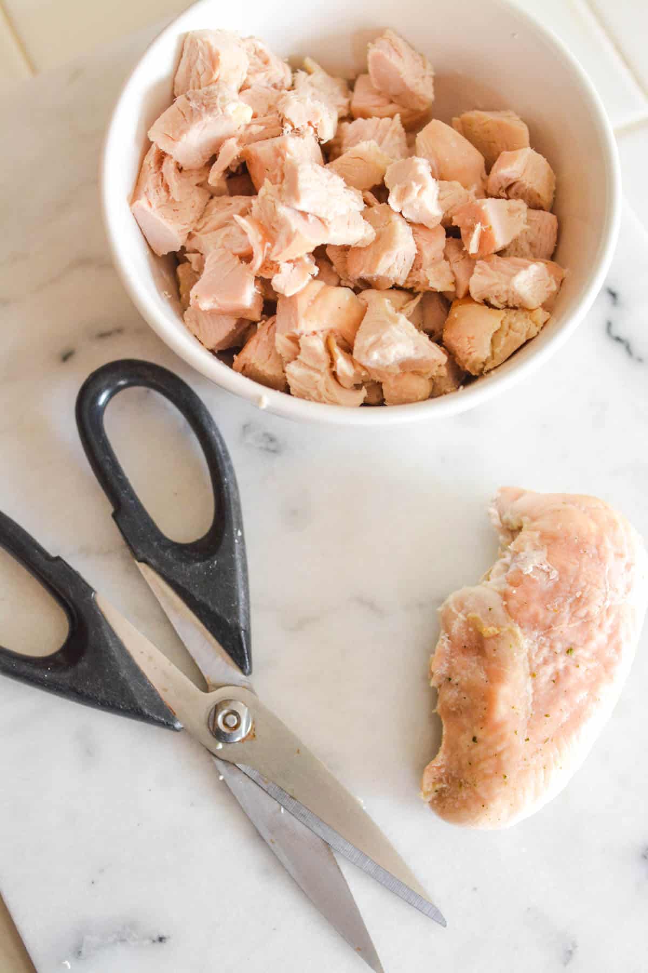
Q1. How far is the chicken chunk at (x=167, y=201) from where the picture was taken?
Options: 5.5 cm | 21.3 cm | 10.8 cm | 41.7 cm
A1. 41.7 cm

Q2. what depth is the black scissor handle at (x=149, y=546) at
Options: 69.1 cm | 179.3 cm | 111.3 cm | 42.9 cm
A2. 42.9 cm

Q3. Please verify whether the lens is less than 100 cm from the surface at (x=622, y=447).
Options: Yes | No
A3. Yes

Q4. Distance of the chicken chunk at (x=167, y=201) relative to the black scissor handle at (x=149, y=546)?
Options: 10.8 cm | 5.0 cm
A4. 10.8 cm

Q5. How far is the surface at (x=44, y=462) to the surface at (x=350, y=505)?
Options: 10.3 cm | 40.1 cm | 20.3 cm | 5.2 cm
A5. 10.3 cm

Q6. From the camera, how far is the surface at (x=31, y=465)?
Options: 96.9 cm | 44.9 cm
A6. 44.9 cm

